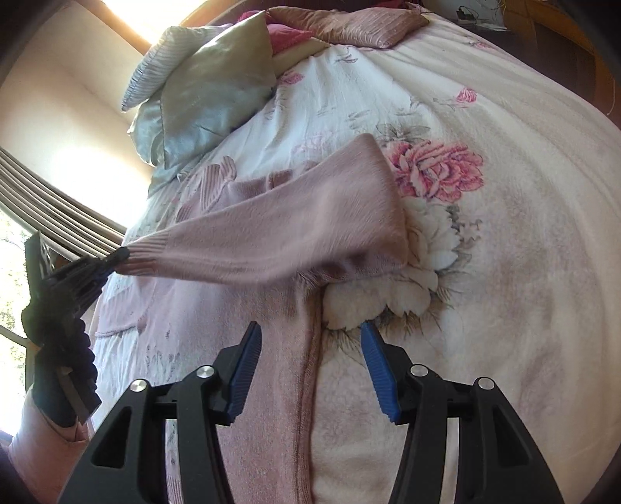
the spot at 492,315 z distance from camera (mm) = 146
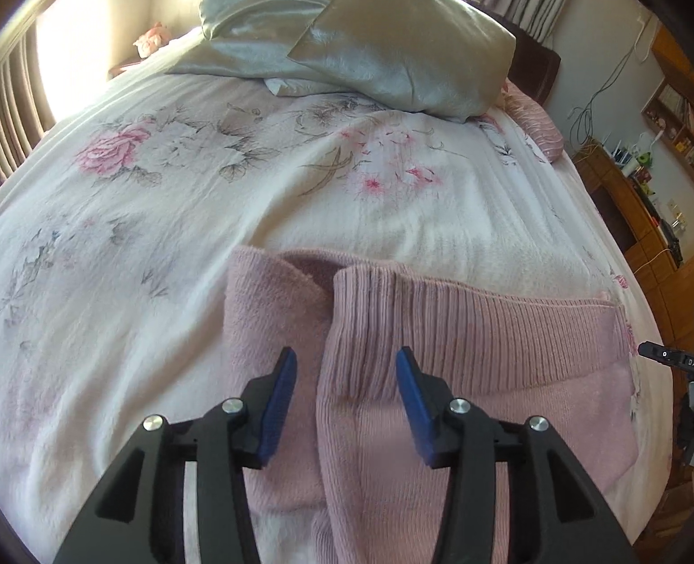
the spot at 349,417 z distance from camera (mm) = 140
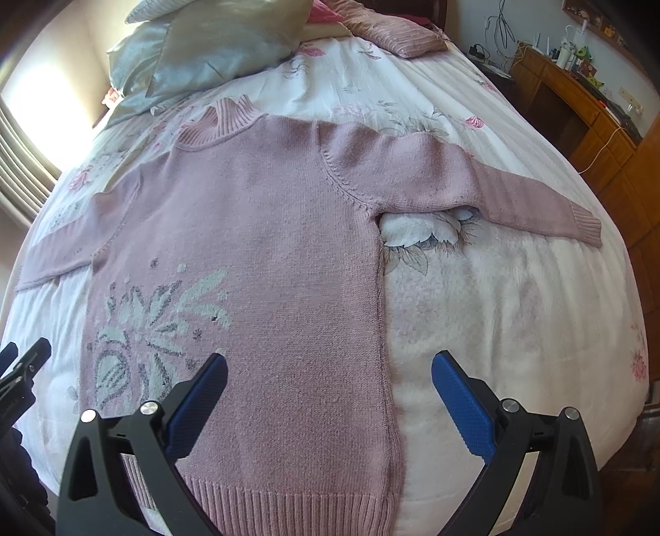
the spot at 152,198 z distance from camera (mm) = 322
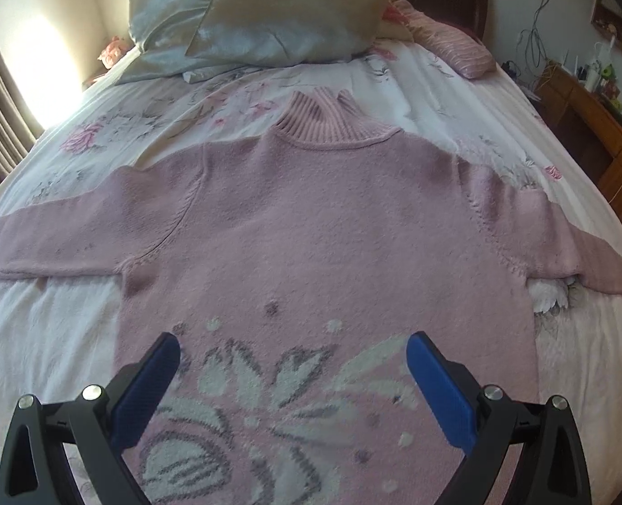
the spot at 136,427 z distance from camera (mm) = 63
